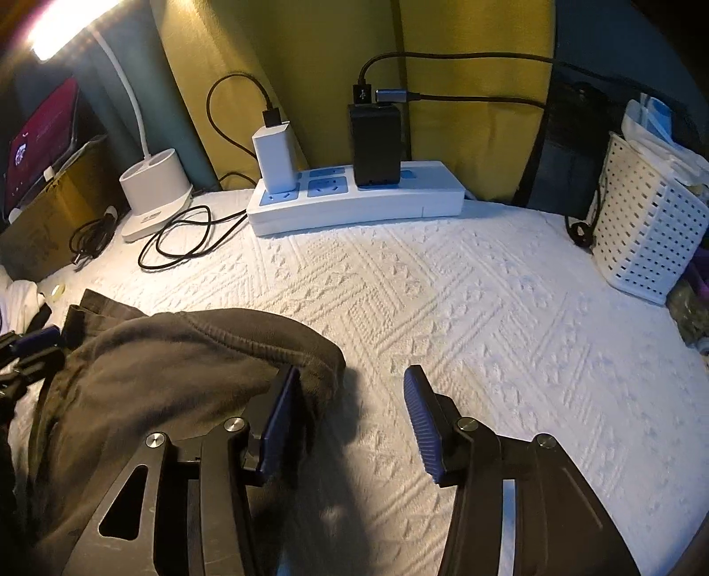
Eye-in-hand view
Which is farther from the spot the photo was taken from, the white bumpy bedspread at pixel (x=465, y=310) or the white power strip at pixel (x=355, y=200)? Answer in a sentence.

The more distant is the white power strip.

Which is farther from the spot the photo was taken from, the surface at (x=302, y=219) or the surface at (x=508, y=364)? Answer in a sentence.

The more distant is the surface at (x=302, y=219).

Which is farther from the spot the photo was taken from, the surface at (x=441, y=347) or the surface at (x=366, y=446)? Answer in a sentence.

The more distant is the surface at (x=441, y=347).

